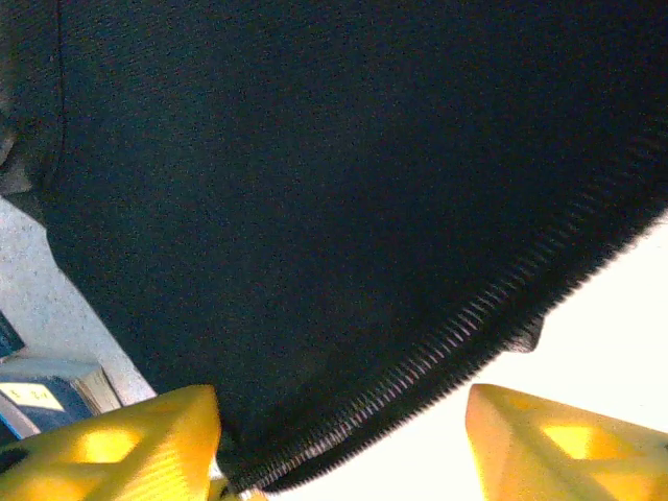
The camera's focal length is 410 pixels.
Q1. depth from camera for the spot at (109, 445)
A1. Approximately 7.2 cm

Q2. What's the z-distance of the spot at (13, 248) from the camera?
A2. Approximately 30.3 cm

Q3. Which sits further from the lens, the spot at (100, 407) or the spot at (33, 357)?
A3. The spot at (33, 357)

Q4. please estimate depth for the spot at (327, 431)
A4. Approximately 10.4 cm

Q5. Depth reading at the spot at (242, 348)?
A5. Approximately 12.5 cm

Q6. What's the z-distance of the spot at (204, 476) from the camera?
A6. Approximately 8.6 cm

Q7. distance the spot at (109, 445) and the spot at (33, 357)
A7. Approximately 39.3 cm

